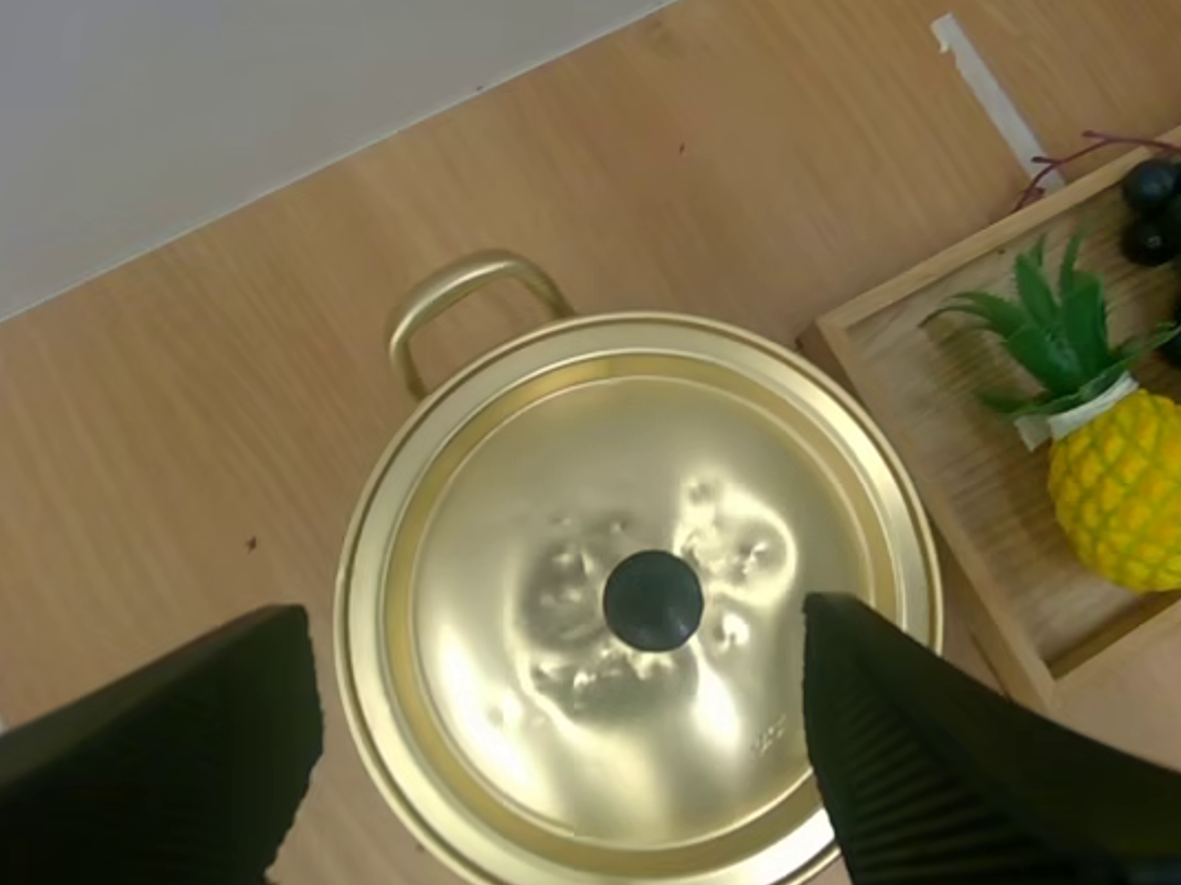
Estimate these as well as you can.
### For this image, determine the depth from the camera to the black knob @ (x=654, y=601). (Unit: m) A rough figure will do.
0.22 m.

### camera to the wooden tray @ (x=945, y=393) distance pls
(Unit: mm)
330 mm.

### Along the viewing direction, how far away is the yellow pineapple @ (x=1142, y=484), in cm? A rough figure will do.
27 cm.

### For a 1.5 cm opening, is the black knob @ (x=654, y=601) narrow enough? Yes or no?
No.

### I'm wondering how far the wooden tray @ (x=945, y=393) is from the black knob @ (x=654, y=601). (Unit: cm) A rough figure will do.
17 cm.

